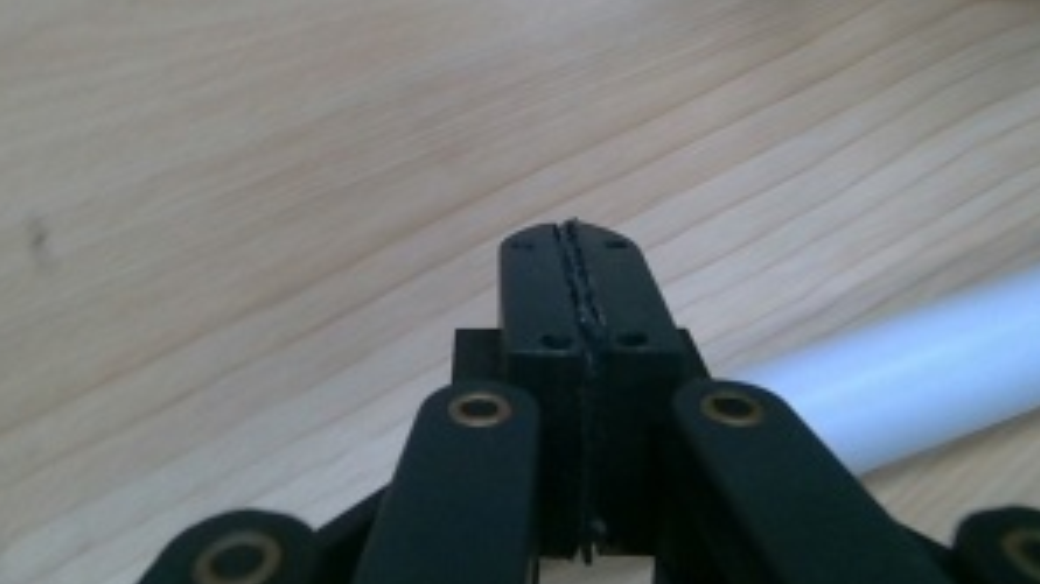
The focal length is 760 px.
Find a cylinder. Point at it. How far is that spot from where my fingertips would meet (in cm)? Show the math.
Where the fingertips would meet: pixel (548, 295), depth ≈ 11.4 cm
Cylinder: pixel (1003, 340), depth ≈ 14.2 cm
Forward = object depth − fingertip depth = 14.2 − 11.4 = 2.8 cm
Right of the fingertips ≈ 8.8 cm
Down from the fingertips ≈ 1.1 cm
Distance = √(forward² + right² + down²) = √(2.8² + 8.8² + 1.1²) = 9.3 cm
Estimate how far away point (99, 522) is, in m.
0.145
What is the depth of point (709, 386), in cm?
7.6
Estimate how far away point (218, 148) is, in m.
0.186
